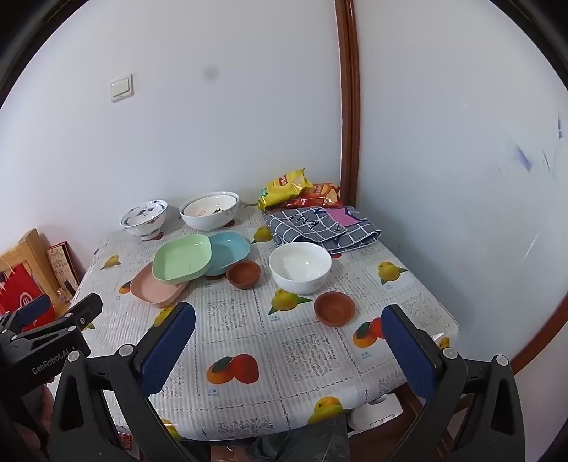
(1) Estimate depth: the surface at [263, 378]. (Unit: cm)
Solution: 28.1 cm
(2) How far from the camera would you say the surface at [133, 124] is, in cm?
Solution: 52.2 cm
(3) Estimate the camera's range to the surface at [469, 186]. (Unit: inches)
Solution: 14.0 in
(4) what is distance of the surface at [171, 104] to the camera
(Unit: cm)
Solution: 53.6 cm
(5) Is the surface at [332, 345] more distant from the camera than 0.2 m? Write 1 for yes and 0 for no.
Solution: 1
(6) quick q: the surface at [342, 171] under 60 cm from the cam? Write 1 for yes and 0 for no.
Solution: 0
